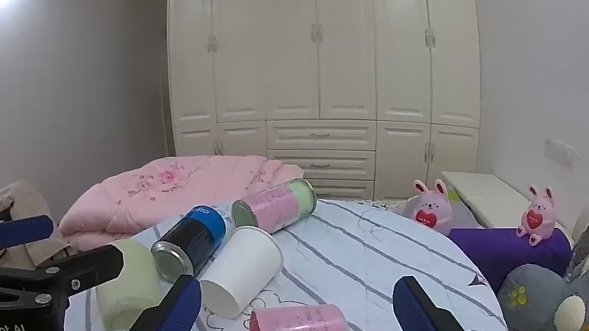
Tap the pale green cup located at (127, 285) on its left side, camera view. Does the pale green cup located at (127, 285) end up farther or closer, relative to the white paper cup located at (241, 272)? Closer.
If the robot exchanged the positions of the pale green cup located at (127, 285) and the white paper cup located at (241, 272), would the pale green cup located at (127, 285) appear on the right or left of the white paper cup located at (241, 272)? Right.
